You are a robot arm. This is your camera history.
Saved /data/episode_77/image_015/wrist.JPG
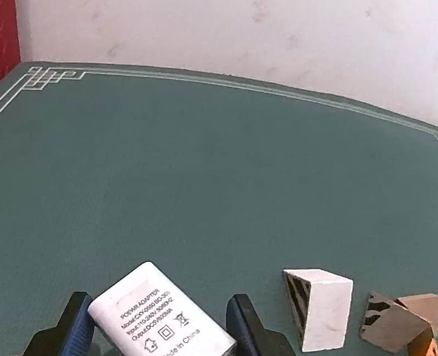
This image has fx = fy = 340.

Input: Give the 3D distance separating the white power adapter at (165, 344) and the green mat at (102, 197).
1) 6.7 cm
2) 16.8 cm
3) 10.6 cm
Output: 2
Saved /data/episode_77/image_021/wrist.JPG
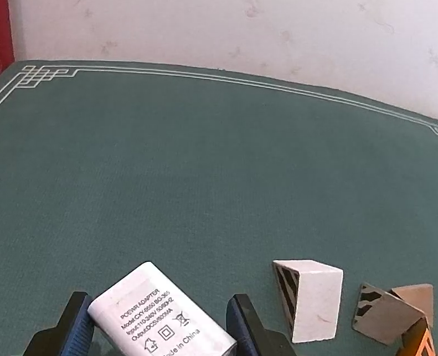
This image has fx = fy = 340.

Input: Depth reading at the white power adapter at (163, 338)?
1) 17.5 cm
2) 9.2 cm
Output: 2
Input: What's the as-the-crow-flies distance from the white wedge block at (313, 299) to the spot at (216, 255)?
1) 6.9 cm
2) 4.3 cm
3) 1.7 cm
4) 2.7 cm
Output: 1
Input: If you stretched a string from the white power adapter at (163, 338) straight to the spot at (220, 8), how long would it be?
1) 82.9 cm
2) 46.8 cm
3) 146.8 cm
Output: 2
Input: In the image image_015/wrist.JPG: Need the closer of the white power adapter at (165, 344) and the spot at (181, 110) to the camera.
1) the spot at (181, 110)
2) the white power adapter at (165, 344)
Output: 2
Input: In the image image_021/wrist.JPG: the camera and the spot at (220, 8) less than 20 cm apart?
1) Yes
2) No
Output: 2
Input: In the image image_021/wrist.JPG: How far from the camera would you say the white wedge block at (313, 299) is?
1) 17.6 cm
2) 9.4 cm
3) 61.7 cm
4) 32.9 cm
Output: 1
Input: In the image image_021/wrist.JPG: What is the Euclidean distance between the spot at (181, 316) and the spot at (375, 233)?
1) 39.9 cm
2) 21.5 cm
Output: 2
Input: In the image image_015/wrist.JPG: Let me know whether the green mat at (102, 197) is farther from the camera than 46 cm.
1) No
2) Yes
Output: 1
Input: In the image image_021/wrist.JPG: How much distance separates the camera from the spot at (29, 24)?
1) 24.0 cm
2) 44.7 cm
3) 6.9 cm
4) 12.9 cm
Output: 2
